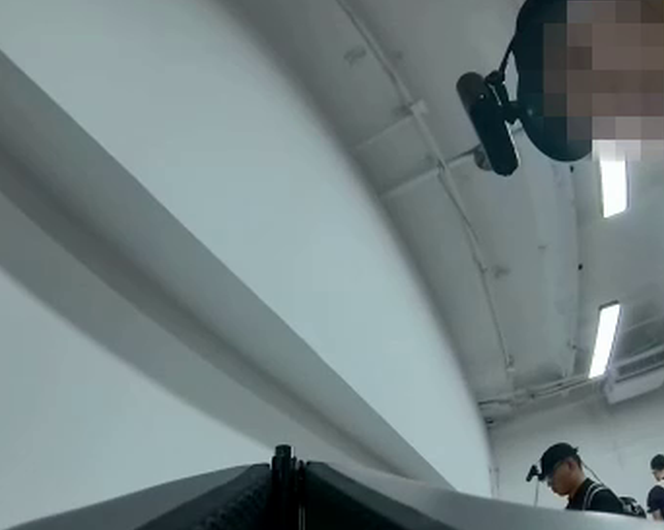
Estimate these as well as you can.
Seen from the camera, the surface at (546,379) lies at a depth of 331 cm.
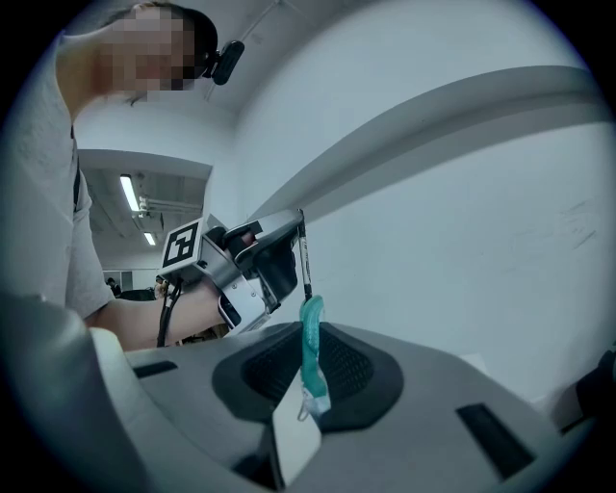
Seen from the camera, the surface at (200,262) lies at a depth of 13 cm.
